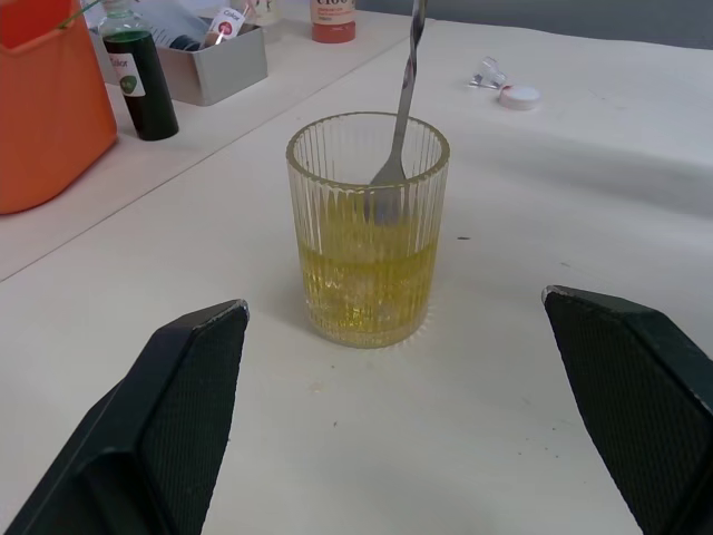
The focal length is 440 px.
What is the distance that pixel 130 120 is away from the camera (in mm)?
422

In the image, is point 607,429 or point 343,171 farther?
point 343,171

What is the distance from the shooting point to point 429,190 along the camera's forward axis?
0.579ft

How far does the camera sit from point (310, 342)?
225 mm

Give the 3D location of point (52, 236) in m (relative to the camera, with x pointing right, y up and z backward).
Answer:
(-0.206, 0.021, -0.297)

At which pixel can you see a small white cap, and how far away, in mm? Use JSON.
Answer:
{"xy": [518, 97], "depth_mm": 423}

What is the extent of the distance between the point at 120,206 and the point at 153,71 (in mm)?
124

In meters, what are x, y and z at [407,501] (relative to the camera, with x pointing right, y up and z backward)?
(0.019, -0.087, -0.164)

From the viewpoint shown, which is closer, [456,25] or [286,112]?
[286,112]

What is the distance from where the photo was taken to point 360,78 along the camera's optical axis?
497mm

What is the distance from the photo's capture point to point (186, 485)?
6.7 cm

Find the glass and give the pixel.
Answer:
(368, 229)

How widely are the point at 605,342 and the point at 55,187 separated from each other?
371 mm

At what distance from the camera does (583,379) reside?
8.6 cm

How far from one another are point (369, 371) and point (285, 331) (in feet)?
0.164

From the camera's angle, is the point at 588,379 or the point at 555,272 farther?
the point at 555,272

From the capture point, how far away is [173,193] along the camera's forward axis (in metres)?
0.333

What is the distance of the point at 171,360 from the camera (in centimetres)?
6.7

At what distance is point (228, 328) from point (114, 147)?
0.373 meters
